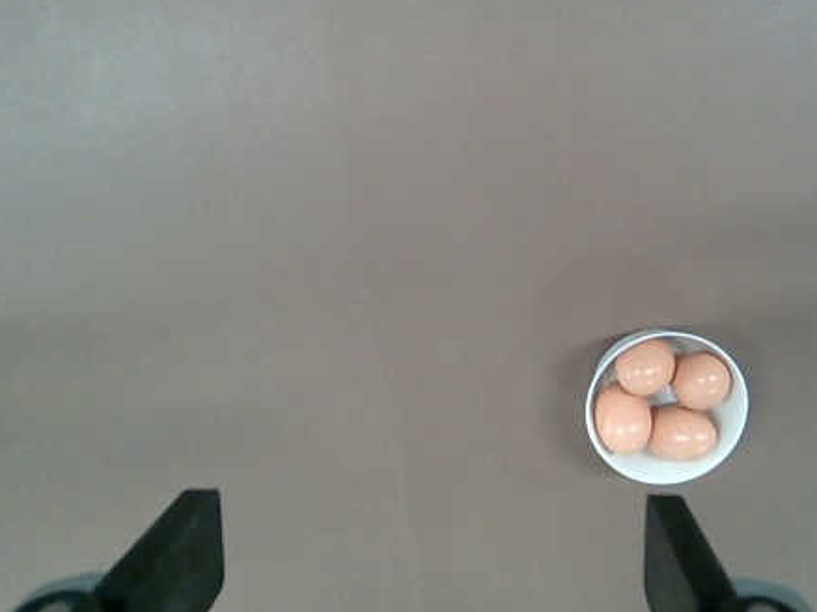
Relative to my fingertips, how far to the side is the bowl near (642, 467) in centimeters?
right 12.8 centimeters
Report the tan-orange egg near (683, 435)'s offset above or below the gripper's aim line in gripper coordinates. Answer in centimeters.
down 11.0 centimeters
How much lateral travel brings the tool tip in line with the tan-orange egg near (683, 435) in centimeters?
right 15.0 centimeters
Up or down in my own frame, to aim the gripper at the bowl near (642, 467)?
down
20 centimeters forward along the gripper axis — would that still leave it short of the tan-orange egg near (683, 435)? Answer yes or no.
yes
